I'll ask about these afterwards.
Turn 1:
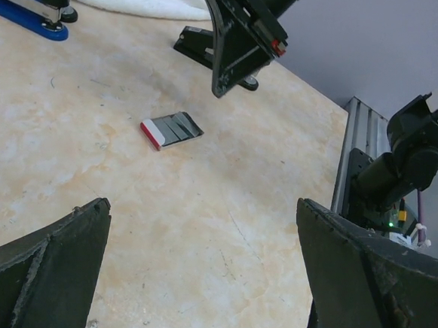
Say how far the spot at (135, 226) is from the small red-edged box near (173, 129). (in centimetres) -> 13.8
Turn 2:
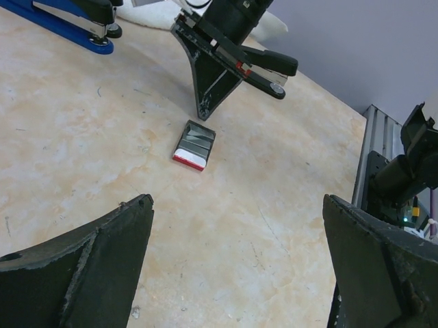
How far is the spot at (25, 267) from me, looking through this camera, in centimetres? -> 6.5
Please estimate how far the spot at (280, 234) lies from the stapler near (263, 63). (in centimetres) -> 30.8
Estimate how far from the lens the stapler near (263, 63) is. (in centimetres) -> 51.0
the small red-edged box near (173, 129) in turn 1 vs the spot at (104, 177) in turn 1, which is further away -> small red-edged box near (173, 129) in turn 1
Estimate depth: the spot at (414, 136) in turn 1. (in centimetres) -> 39.5
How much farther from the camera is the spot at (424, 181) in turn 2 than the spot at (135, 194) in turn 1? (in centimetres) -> 8.2
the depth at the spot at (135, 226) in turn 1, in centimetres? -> 29.2
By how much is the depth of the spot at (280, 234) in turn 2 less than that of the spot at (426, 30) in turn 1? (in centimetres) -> 28.8
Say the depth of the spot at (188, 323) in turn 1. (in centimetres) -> 26.1
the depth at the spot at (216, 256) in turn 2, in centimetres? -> 29.2
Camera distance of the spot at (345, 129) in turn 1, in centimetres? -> 62.1
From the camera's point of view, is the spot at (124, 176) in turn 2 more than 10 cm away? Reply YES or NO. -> YES
